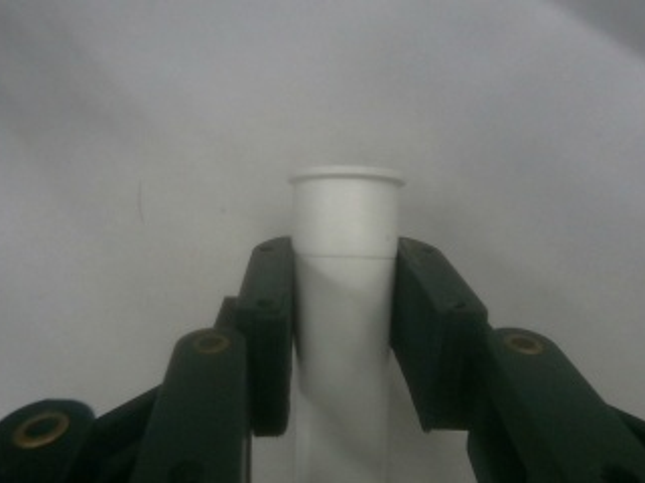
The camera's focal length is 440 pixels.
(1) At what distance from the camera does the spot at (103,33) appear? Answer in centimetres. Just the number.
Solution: 16.4
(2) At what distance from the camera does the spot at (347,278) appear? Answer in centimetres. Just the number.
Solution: 7.6
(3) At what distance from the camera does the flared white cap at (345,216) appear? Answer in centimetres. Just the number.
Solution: 7.5
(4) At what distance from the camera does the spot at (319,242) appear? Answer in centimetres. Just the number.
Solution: 7.6
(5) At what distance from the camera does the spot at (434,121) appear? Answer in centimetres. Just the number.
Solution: 14.1
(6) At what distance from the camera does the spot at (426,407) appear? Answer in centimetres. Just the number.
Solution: 7.1
